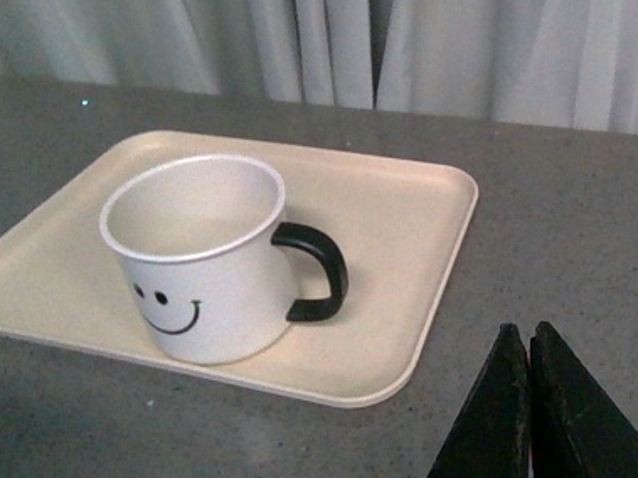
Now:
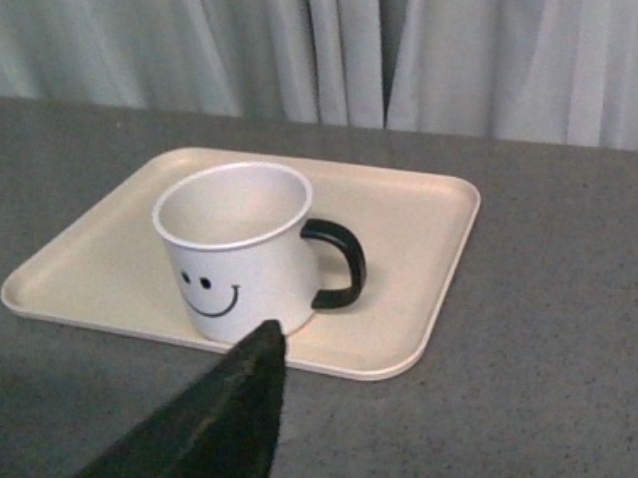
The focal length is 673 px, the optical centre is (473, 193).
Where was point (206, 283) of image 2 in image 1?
[162, 298]
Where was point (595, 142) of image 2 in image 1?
[604, 124]
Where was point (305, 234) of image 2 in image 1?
[277, 241]
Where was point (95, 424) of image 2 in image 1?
[36, 459]
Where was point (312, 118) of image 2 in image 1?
[295, 96]
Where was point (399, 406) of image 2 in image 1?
[384, 438]
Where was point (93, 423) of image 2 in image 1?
[34, 457]
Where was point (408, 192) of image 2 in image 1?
[398, 182]
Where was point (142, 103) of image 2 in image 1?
[110, 78]
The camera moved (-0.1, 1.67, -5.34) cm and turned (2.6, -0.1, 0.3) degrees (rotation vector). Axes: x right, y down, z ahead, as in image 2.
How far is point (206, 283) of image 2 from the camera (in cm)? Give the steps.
In image 1: (162, 298)
Lens distortion: small
Without the rotation = (162, 298) rotated by (-2.6, 0.1, -0.3) degrees = (162, 331)
Parallax in y = 331 - 283 = 48 px
Pixels from centre = 331 - 193 = 138 px
Depth = (focal length · move down - pixels from centre · move ahead) / parallax = (673 · 1.67 - 138 · (-5.34)) / 48 = (1123.91 - (-736.92)) / 48 = 1860.83 / 48 = 38.8 cm
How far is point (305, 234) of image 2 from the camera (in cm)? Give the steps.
In image 1: (277, 241)
Lens distortion: small
Without the rotation = (277, 241) rotated by (-2.6, 0.1, -0.3) degrees = (278, 273)
Parallax in y = 273 - 234 = 39 px
Pixels from centre = 273 - 193 = 80 px
Depth = (focal length · move down - pixels from centre · move ahead) / parallax = (673 · 1.67 - 80 · (-5.34)) / 39 = (1123.91 - (-427.2)) / 39 = 1551.11 / 39 = 39.8 cm
